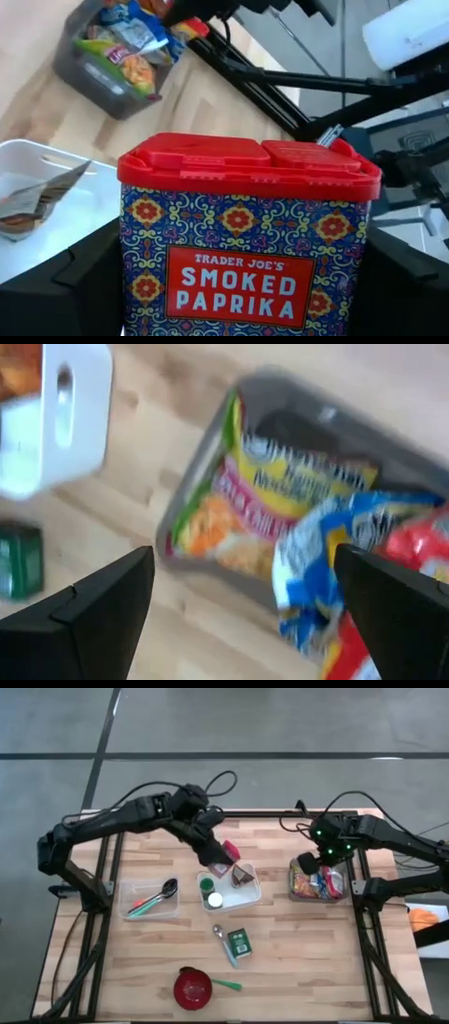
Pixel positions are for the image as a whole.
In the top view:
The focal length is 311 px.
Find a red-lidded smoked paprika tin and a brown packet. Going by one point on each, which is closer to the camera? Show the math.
Red-lidded smoked paprika tin: at (243, 240), depth ≈ 7.3 cm
Brown packet: at (32, 197), depth ≈ 28.3 cm
Comparison: 7.3 < 28.3
Closer to the camera: red-lidded smoked paprika tin
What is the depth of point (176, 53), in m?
0.433
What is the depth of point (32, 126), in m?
0.361
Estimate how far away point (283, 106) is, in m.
0.714
